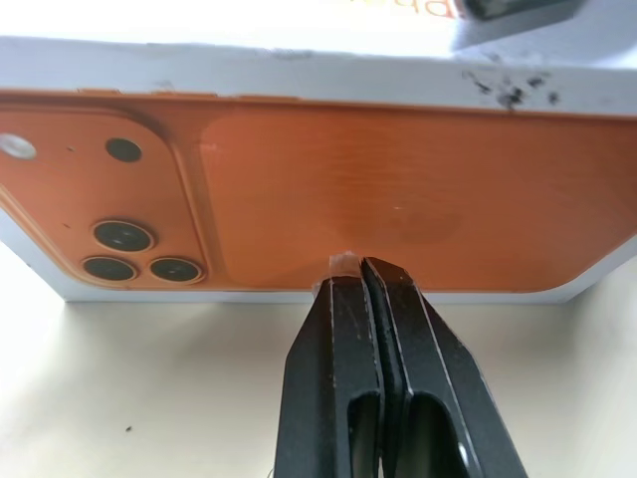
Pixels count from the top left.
What's the camera depth reading for the surface at column 109, row 250?
A: 96 mm
B: 66 mm
A
What's the camera depth reading for the surface at column 123, row 139?
A: 40 mm
B: 69 mm
B
What's the camera depth reading for the surface at column 151, row 43?
A: 258 mm
B: 547 mm
C: 121 mm
D: 57 mm
D
What's the camera depth reading for the surface at column 328, row 326?
A: 65 mm
B: 32 mm
A
What's the camera depth reading for the surface at column 419, row 62?
A: 59 mm
B: 36 mm
C: 22 mm
D: 13 mm
A
What's the camera depth reading for the surface at column 331, row 188?
A: 27 mm
B: 55 mm
C: 78 mm
D: 39 mm
C
What's the camera's distance to the surface at column 117, row 169?
A: 75 mm
B: 49 mm
A
